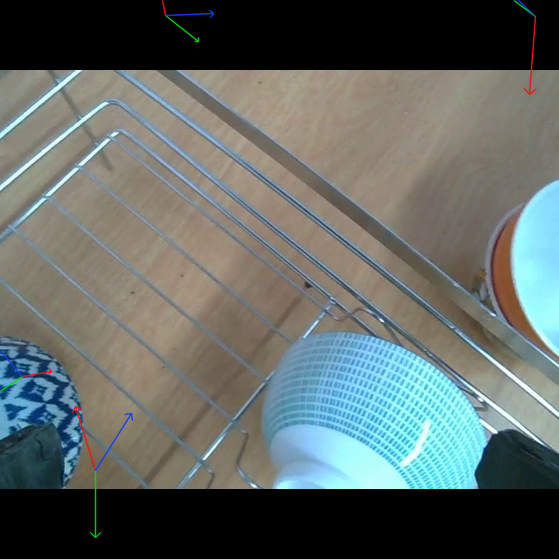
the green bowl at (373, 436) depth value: 178 mm
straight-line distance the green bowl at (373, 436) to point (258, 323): 146 mm
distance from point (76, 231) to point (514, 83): 380 mm
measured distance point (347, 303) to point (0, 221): 254 mm
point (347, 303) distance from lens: 322 mm
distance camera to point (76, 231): 315 mm
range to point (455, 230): 346 mm
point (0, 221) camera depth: 311 mm
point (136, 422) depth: 283 mm
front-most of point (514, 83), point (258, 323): point (258, 323)
